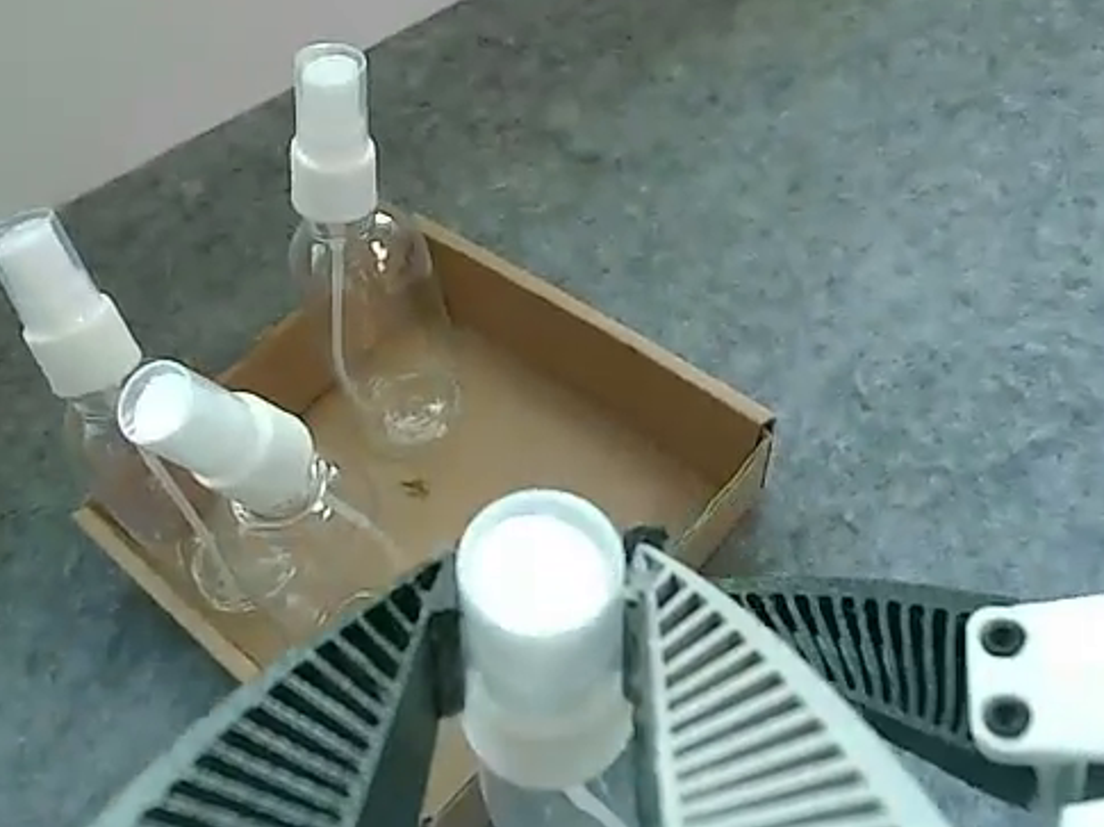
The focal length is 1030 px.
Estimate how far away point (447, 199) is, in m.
0.385
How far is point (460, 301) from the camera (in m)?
0.348
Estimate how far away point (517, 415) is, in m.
0.332
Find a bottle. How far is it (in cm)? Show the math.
Position in the image: (360, 265)
Endpoints: (292, 270), (415, 229)
Apparent size = √((415 - 292)² + (270 - 229)²) = 130 px
Real size ≈ 3.9 cm
Depth = focal length × real size / apparent size = 1030 × 3.9 / 130 = 30.9 cm
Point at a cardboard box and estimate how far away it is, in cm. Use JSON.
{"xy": [583, 408], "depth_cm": 33.0}
